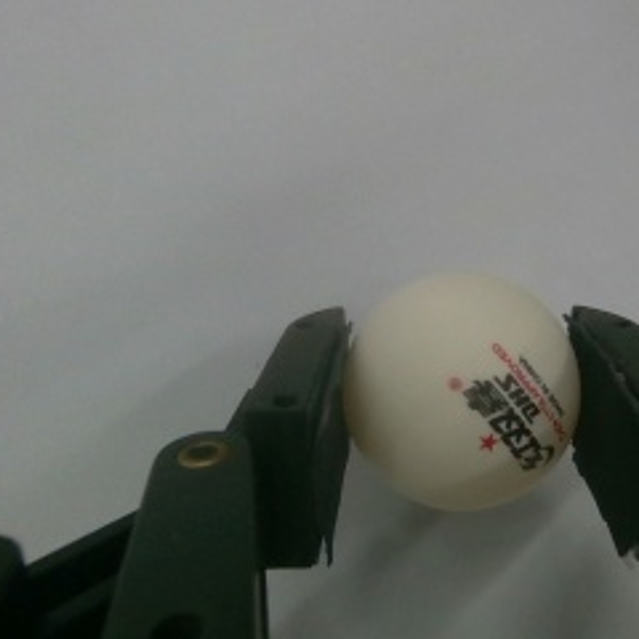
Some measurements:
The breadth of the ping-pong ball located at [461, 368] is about 33mm.
